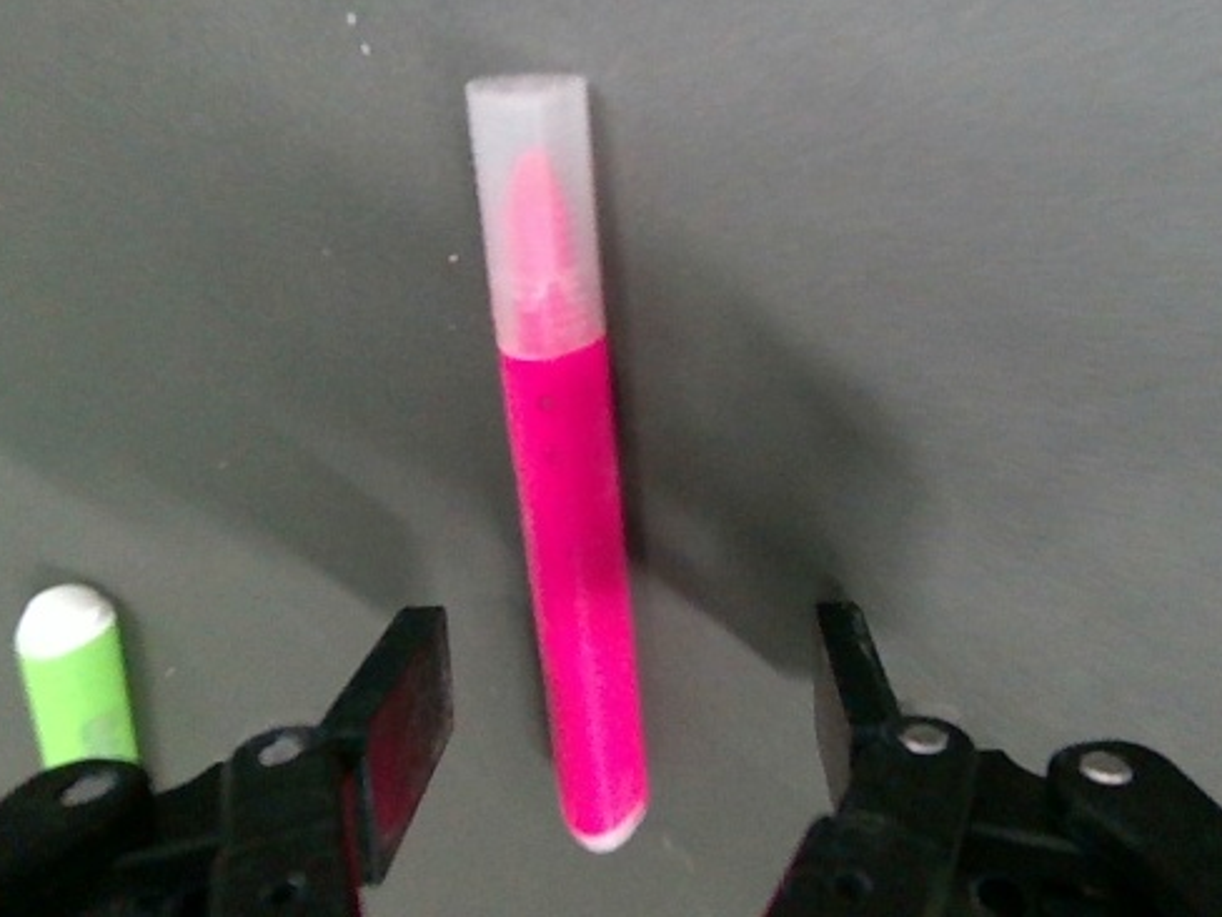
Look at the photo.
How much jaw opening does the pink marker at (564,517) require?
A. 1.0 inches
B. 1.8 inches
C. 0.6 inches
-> C.
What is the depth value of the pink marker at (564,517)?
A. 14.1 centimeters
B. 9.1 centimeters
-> A.
